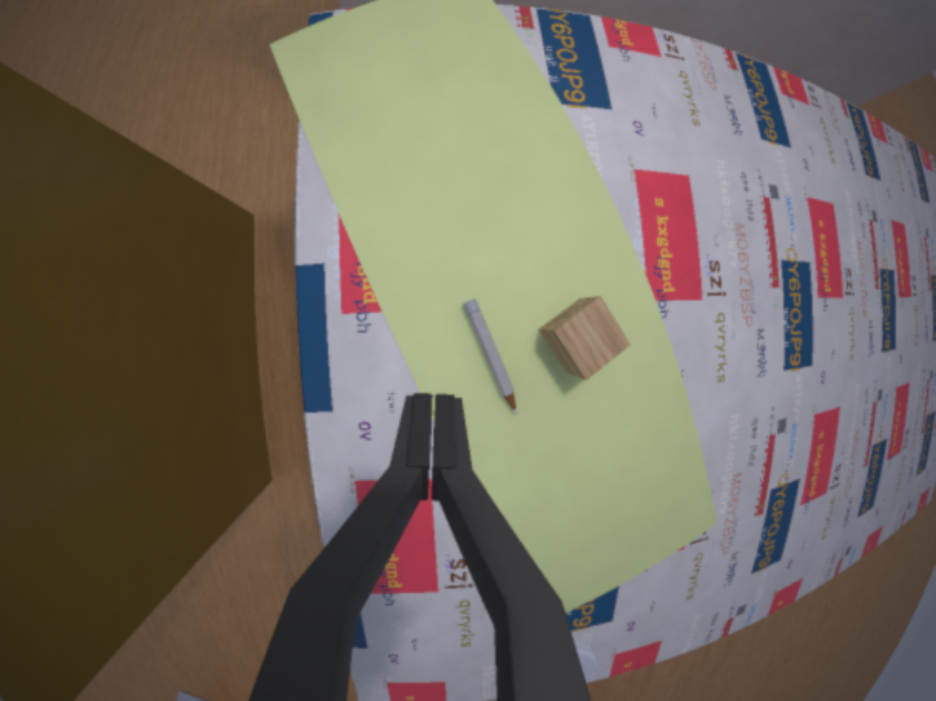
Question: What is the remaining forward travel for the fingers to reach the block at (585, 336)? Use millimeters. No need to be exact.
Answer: 141 millimetres

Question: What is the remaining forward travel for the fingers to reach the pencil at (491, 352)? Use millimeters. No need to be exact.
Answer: 159 millimetres

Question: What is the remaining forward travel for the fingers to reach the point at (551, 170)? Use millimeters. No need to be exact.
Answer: 245 millimetres

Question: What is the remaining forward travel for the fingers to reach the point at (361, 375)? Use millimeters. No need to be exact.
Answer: 155 millimetres

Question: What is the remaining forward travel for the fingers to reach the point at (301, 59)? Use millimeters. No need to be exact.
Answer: 292 millimetres

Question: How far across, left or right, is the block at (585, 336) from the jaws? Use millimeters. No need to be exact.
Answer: 99 millimetres to the right

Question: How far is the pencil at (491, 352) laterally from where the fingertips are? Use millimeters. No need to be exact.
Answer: 37 millimetres to the right

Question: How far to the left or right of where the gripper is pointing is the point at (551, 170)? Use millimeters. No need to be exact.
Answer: 88 millimetres to the right

